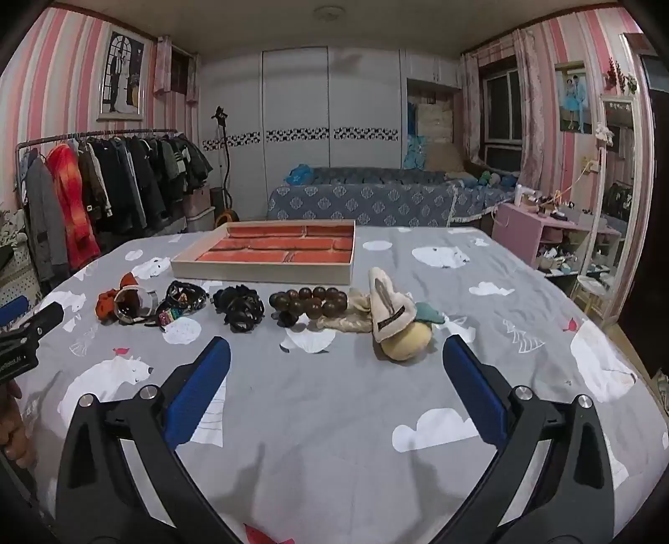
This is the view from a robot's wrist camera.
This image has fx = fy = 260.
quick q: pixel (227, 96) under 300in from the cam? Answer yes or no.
Yes.
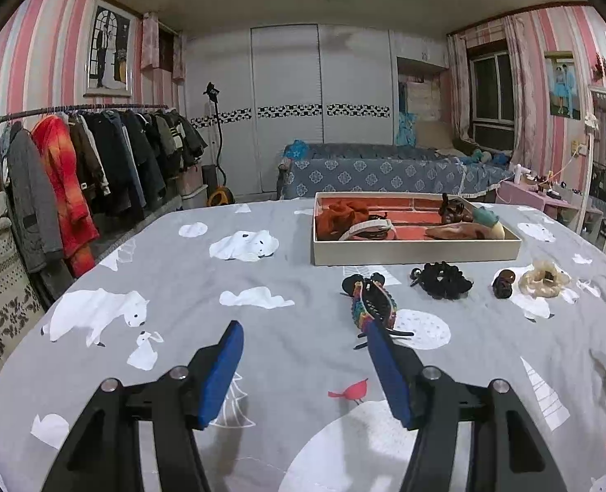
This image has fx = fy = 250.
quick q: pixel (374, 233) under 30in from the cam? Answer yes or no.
Yes.
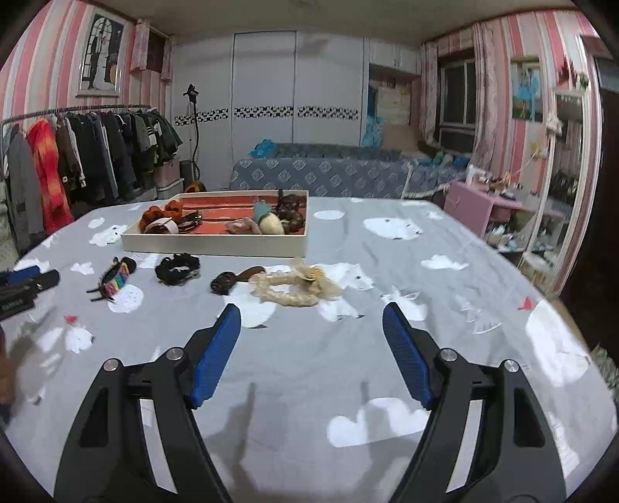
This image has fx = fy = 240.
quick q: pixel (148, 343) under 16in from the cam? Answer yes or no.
Yes.
